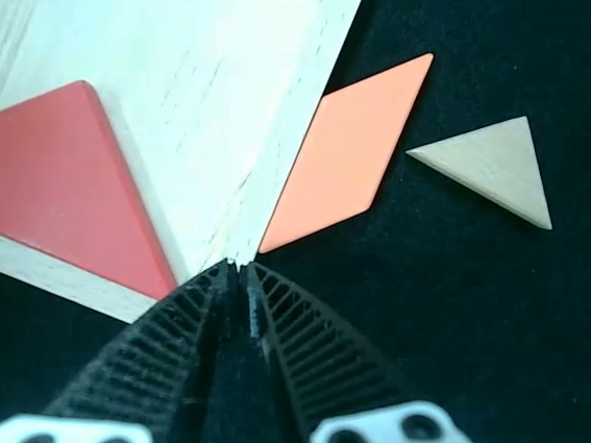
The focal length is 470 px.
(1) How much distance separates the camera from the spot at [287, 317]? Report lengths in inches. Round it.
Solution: 4in, roughly.
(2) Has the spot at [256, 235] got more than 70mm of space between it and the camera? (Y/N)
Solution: Y.
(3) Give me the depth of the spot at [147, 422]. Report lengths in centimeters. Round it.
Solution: I'd estimate 8cm.
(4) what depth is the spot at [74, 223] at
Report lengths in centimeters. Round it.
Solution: 13cm from the camera.
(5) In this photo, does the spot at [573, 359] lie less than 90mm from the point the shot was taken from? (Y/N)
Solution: N.
